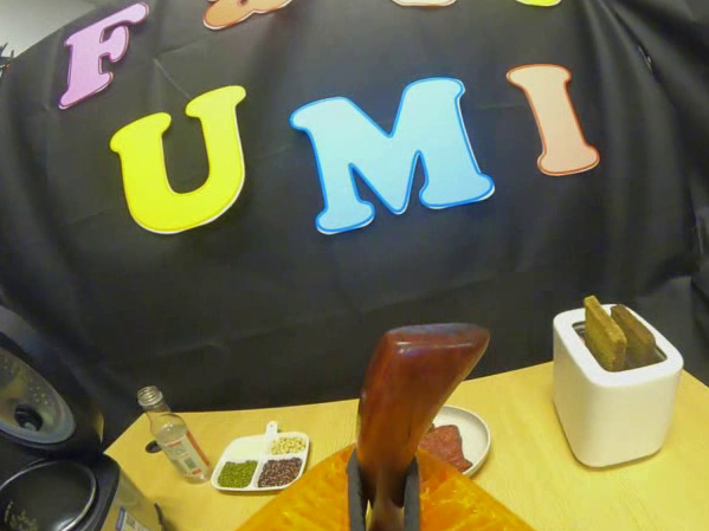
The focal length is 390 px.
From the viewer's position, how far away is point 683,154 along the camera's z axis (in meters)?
0.625

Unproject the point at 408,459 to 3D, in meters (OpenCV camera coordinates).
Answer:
(0.016, 0.067, 0.102)

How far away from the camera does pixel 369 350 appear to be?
79.9cm

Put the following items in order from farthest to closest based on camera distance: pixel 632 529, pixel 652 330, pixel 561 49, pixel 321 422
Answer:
pixel 561 49 → pixel 321 422 → pixel 652 330 → pixel 632 529

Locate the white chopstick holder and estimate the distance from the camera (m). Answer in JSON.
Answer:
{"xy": [617, 401], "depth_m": 0.313}

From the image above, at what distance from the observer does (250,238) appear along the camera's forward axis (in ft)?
2.524

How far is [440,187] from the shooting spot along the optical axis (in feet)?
2.485

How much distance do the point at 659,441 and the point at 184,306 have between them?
899mm

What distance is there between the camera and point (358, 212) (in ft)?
2.514

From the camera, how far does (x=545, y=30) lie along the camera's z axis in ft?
2.320

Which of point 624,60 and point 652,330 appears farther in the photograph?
point 624,60

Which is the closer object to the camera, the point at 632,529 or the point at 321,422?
the point at 632,529

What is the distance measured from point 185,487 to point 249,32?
106.6 cm

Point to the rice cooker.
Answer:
(69, 518)

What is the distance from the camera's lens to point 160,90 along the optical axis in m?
0.732

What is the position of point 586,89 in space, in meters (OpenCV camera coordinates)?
(0.558, -0.511, 0.718)

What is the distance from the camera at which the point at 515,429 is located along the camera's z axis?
1.585 feet

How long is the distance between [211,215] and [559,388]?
730mm

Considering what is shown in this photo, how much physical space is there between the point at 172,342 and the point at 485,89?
0.956m
